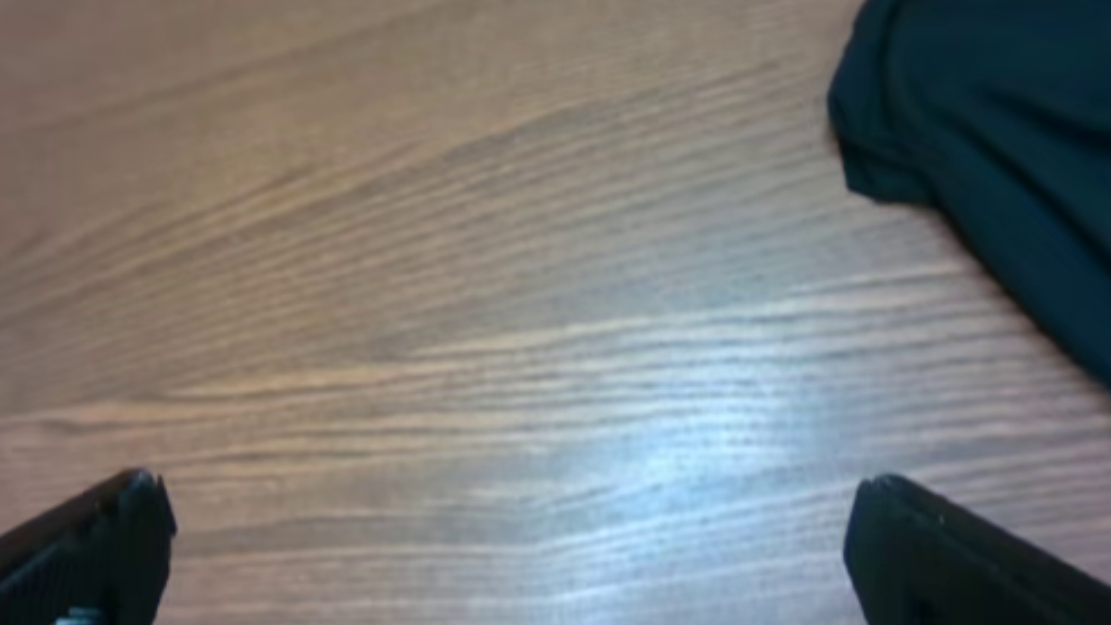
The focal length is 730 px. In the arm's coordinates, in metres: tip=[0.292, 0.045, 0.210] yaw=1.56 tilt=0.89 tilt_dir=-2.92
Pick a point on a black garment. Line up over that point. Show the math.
Black garment: at (1033, 93)
Going straight down, the gripper lands at: (658, 555)
Gap right in the image ≈ 0.163 m
Gap up in the image ≈ 0.169 m
Image right, in the arm's axes = (cos(yaw), sin(yaw)) = (cos(1.56), sin(1.56)) = (0.011, 1.000)
Image up, in the arm's axes = (-sin(yaw), cos(yaw)) = (-1.000, 0.011)
Move = gap right × image right + gap up × image up = 0.163 × (0.011, 1.000) + 0.169 × (-1.000, 0.011) = (-0.167, 0.165) m
Goal = tip + move = (0.292, 0.045) + (-0.167, 0.165) = (0.125, 0.210) m
Distance to move = √((-0.167)² + 0.165²) = 0.235 m
Lined up already (within 0.02 m)? 0.235 ≥ 0.02, so no
